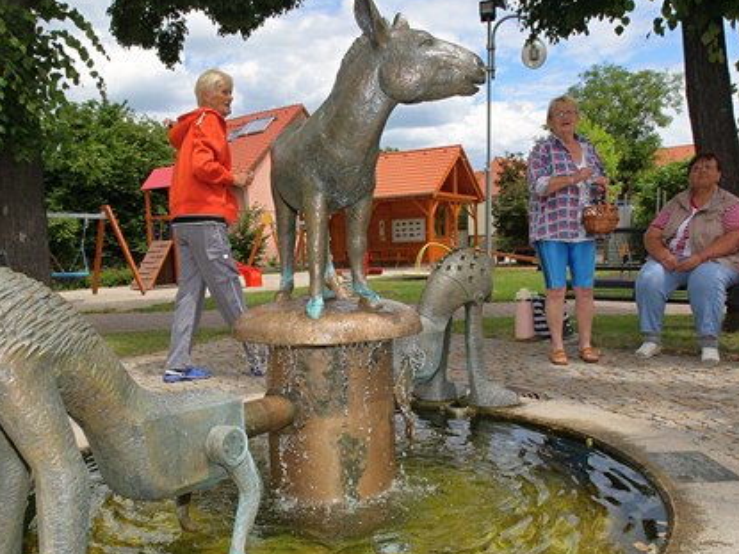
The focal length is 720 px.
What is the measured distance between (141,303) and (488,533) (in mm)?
11446

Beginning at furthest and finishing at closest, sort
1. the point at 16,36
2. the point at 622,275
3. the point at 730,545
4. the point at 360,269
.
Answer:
the point at 622,275, the point at 16,36, the point at 360,269, the point at 730,545

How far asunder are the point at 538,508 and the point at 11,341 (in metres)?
2.02

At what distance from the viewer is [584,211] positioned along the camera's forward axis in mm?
5358

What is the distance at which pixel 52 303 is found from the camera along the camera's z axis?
1514mm

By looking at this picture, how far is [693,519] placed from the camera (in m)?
2.31

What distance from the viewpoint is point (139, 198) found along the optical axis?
971 inches

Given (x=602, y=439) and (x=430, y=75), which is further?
(x=602, y=439)

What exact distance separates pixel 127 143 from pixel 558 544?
83.1 ft

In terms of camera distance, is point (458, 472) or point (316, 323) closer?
point (316, 323)

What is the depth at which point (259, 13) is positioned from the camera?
1026cm

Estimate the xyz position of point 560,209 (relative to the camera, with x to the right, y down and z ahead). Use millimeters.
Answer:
(1380, -490, 5371)

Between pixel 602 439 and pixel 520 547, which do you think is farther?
pixel 602 439

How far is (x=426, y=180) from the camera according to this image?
27386 mm

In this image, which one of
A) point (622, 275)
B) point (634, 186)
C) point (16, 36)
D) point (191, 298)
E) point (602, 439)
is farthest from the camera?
point (634, 186)

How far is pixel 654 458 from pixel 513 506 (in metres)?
0.67

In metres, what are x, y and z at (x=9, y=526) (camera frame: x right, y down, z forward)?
(-0.82, 0.57, 1.59)

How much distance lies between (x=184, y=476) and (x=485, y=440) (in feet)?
6.56

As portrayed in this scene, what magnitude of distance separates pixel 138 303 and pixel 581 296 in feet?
31.1

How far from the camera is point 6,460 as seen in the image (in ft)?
5.08

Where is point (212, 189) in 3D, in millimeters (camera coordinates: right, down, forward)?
(-1072, -596, 4903)

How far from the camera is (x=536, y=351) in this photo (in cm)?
621

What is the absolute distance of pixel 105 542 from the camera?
97.0 inches
